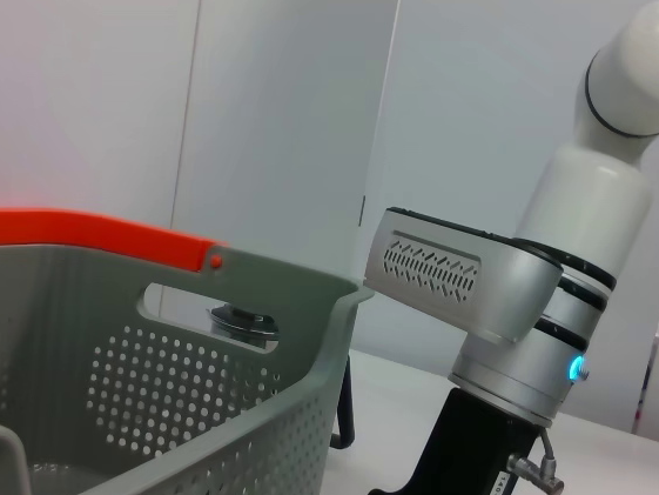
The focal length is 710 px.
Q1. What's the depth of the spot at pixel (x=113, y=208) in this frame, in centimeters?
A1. 56.6 cm

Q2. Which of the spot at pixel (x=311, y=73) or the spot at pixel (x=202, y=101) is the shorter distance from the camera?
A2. the spot at pixel (x=202, y=101)

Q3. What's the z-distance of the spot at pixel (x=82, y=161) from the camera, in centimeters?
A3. 52.8 cm

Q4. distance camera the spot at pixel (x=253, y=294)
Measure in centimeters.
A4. 46.3 cm

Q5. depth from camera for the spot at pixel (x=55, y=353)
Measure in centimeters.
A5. 50.2 cm

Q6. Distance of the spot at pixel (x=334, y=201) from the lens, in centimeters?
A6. 90.5 cm

